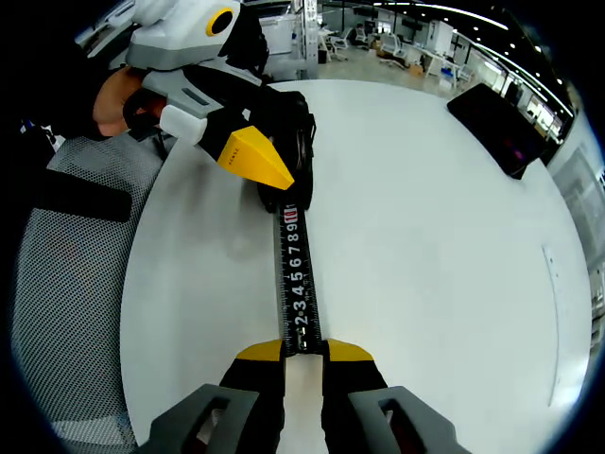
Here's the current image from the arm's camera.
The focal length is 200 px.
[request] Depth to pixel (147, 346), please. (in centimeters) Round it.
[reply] Maybe 12 cm.
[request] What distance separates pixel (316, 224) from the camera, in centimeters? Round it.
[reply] 17 cm.
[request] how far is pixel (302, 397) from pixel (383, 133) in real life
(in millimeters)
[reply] 301 mm or so.
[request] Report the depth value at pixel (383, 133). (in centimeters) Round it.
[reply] I'd estimate 23 cm.
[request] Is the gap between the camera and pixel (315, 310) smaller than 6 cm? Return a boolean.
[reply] False
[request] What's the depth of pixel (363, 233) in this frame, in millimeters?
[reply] 165 mm.
